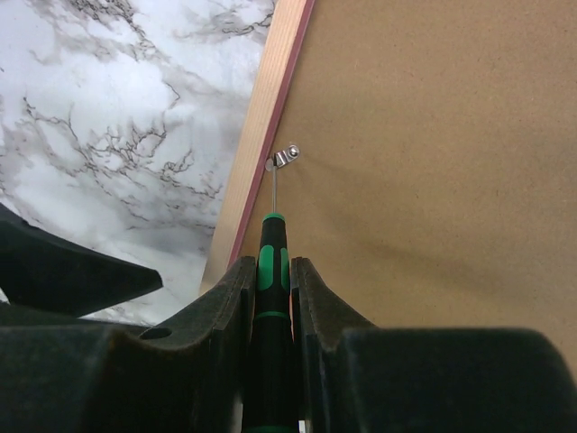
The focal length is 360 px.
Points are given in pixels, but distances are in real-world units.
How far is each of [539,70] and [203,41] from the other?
0.590 feet

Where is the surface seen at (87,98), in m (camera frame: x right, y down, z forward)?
(-0.153, -0.090, 0.264)

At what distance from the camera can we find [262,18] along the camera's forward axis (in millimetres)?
200

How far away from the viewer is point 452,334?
0.034m

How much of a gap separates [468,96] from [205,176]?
162mm

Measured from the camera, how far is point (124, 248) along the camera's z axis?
0.937 feet

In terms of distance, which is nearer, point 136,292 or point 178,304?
point 136,292

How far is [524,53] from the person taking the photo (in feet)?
0.492

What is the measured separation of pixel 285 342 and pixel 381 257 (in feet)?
0.346

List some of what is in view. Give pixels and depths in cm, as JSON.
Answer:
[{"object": "green-and-black screwdriver", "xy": [271, 236], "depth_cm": 14.4}, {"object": "small metal clip", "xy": [287, 156], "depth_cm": 20.2}]

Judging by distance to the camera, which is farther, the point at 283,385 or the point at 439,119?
the point at 439,119

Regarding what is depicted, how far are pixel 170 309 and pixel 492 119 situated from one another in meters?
0.253

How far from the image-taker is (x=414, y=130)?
0.173m

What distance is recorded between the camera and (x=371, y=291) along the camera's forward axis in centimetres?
20.1

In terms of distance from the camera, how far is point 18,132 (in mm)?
303

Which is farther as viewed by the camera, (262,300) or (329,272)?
(329,272)

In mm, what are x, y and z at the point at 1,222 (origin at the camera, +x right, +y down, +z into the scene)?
(-146, 2, 177)

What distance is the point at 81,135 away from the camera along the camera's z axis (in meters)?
0.275
